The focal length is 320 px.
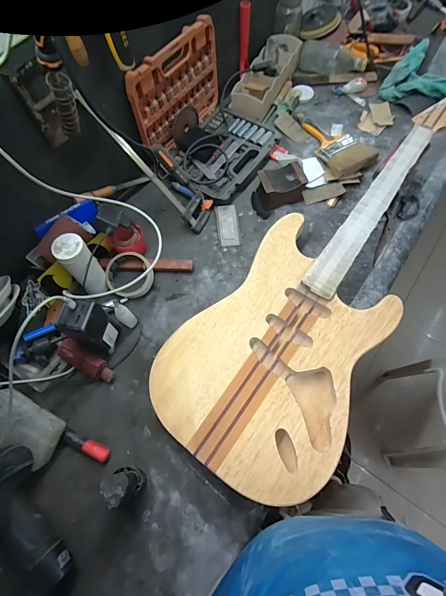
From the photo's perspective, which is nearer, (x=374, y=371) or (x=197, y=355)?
(x=197, y=355)

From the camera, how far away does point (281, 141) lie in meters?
0.777

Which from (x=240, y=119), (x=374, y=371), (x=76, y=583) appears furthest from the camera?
(x=374, y=371)

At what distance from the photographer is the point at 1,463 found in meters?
0.444

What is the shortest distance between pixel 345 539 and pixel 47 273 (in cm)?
54.8

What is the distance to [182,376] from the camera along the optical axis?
527 mm

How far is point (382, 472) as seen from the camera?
44.38 inches

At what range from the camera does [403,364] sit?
1262 millimetres

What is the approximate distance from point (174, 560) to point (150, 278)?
1.466ft

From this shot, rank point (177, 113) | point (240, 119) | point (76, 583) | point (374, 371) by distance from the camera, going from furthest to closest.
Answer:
point (374, 371) → point (240, 119) → point (177, 113) → point (76, 583)

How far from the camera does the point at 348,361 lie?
0.508 meters

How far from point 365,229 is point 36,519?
687mm

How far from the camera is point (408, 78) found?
2.704 feet

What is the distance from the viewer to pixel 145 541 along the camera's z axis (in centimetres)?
46.6

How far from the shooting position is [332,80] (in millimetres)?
897

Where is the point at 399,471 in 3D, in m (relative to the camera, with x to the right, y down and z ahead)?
(0.616, 0.604, 1.120)

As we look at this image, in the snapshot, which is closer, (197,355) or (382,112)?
(197,355)

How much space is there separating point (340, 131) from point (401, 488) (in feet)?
3.776

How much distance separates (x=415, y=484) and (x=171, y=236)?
1.161 metres

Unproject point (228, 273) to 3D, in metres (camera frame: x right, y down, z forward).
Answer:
(0.012, -0.048, 0.646)

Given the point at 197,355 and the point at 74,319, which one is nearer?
the point at 74,319

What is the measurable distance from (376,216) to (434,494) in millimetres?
1037

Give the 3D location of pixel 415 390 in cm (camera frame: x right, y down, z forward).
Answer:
(67.9, 32.6, 113.6)
